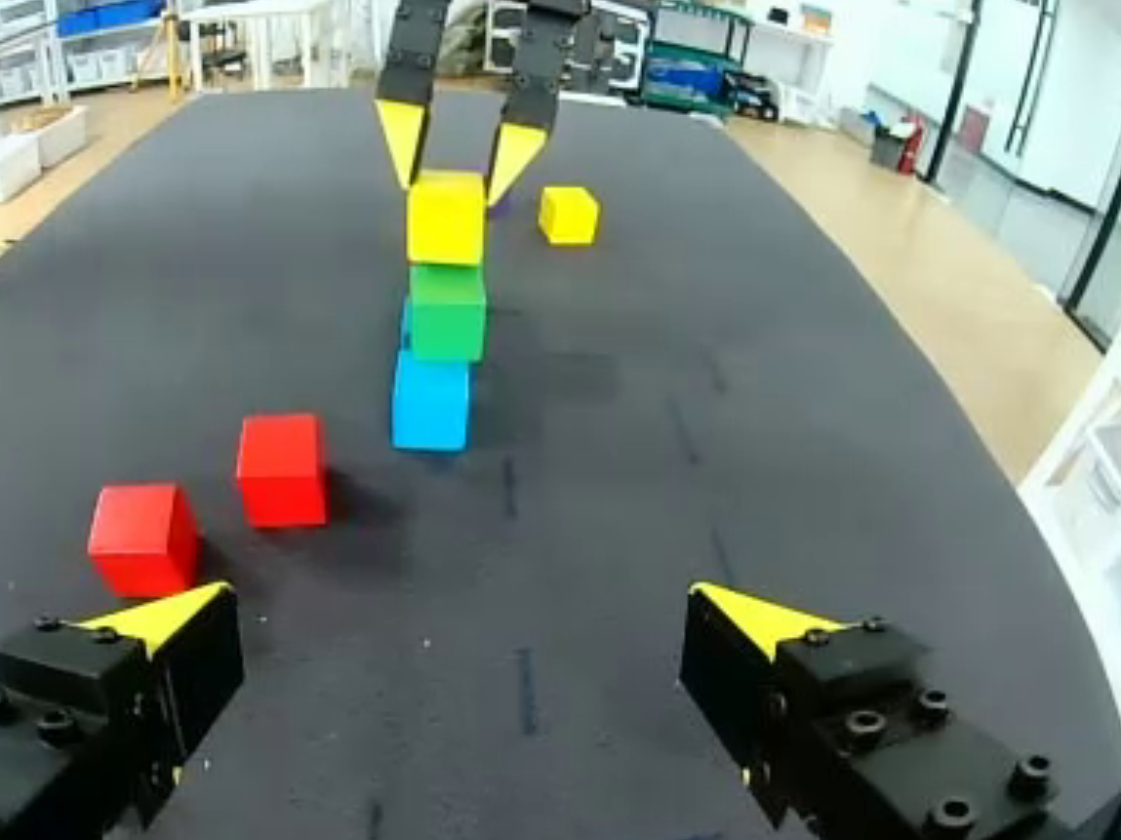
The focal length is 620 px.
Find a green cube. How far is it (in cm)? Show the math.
Location: (443, 294)
Edges: (447, 267), (447, 361)
Span in pixels = 361 − 267 = 94 px
Physical span ≈ 3.9 cm
Distance from the camera = focal length × physical span / span in pixels = 620 × 3.9 / 94 = 25.7 cm
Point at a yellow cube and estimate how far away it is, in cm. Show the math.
Location: (443, 200)
Edges: (408, 218), (484, 218)
Span in pixels = 484 − 408 = 76 px
Physical span ≈ 3.0 cm
Distance from the camera = focal length × physical span / span in pixels = 620 × 3.0 / 76 = 24.5 cm
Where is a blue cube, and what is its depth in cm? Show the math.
Location: (428, 390)
Edges: (431, 361), (431, 449)
Span in pixels = 449 − 361 = 88 px
Physical span ≈ 3.6 cm
Distance from the camera = focal length × physical span / span in pixels = 620 × 3.6 / 88 = 25.4 cm
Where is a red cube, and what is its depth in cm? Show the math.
Location: (279, 449)
Edges: (277, 418), (284, 526)
Span in pixels = √((284 − 277)² + (526 − 418)²) = 108 px
Physical span ≈ 4.0 cm
Distance from the camera = focal length × physical span / span in pixels = 620 × 4.0 / 108 = 23.0 cm
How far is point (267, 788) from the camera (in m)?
0.146
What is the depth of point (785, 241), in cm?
45.7
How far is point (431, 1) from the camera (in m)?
0.221
